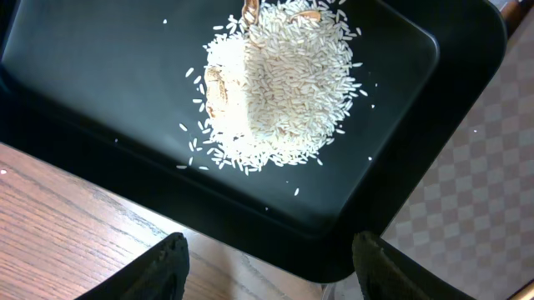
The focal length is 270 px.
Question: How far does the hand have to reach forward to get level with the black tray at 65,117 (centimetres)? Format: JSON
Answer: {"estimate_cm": 9.9}

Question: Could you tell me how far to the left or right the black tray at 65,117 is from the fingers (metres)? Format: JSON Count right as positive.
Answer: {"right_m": -0.135}

